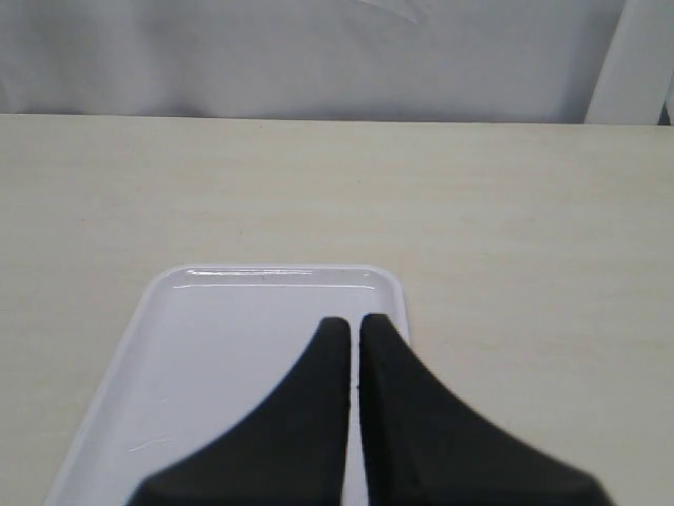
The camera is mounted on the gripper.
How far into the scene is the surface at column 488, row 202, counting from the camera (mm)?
538
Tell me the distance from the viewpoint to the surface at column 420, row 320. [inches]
15.7
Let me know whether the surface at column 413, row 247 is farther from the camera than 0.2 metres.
yep
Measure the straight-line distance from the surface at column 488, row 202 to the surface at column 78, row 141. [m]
0.497
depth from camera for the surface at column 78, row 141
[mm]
651
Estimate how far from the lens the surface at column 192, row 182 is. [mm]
570
